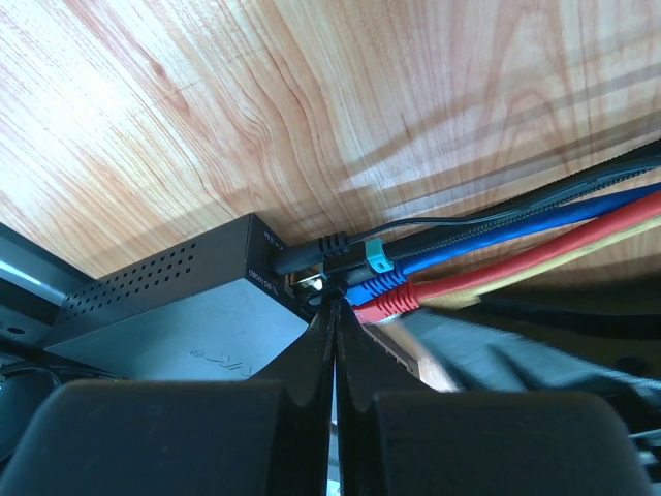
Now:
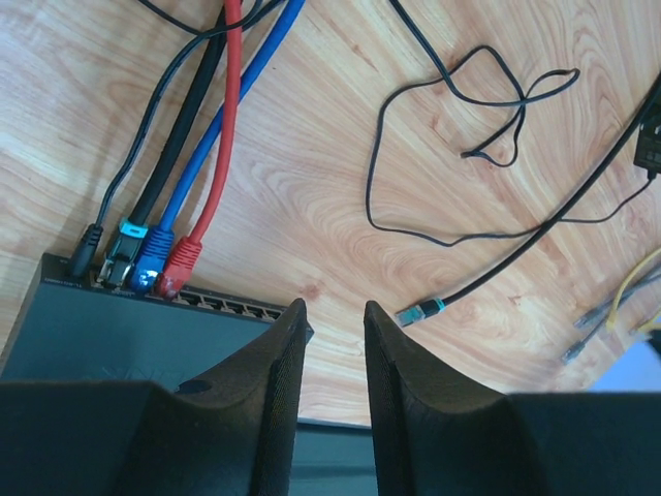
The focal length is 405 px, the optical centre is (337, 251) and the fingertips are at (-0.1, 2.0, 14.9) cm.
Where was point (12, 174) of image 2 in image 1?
[306, 122]
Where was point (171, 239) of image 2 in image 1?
[401, 283]
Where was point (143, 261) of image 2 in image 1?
[353, 291]
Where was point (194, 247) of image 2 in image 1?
[413, 302]
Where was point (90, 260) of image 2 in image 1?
[307, 267]
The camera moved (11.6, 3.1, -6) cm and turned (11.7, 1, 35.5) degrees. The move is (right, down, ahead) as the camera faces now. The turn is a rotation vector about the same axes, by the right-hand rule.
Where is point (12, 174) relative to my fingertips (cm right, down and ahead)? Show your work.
In image 1: (306, 122)
Lens distortion: small
Without the rotation = (306, 122) rotated by (-11.7, -1, -35.5) degrees = (258, 246)
Disparity in x = 258 - 12 = 246 px
Pixels from centre = 258 - 337 = -79 px
Depth = (focal length * move right - pixels from centre * move ahead) / disparity = (405 * 11.6 - (-79) * (-6)) / 246 = (4698 - 474) / 246 = 4224 / 246 = 17.2 cm
Right of the camera: about -14.0 cm
Down from the camera: about -3.3 cm
Offset = (right, down, depth) - fingertips = (-14.0, -3.3, 17.2) - (-0.1, 2.0, 14.9) = (-13.9, -5.3, 2.3) cm
Between the fingers? no
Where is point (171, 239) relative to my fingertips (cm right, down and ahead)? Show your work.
In image 1: (401, 283)
Lens distortion: small
Without the rotation = (401, 283) rotated by (-11.7, -1, -35.5) degrees = (428, 320)
Disparity in x = 428 - 171 = 257 px
Pixels from centre = 428 - 337 = 91 px
Depth = (focal length * move right - pixels from centre * move ahead) / disparity = (405 * 11.6 - 91 * (-6)) / 257 = (4698 - (-546)) / 257 = 5244 / 257 = 20.4 cm
Right of the camera = (x - centre x) * depth / focal length = (171 - 337) * 20.4 / 405 = -8.4 cm
Down from the camera = (y - centre y) * depth / focal length = (239 - 251) * 20.4 / 405 = -0.6 cm
Offset = (right, down, depth) - fingertips = (-8.4, -0.6, 20.4) - (-0.1, 2.0, 14.9) = (-8.3, -2.6, 5.5) cm
Between the fingers? no
